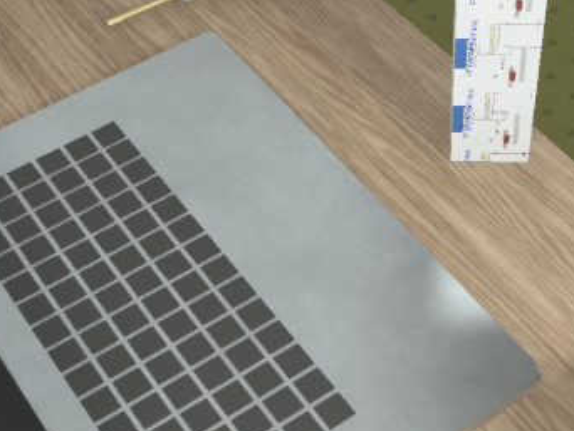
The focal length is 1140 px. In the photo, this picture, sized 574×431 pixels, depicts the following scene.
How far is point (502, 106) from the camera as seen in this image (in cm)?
66.0

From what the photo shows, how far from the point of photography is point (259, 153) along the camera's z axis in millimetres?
701

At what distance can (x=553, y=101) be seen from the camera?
171.9 cm

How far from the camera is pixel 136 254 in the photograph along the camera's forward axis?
657mm

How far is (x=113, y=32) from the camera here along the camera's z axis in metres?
0.80

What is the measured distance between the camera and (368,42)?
2.546 ft
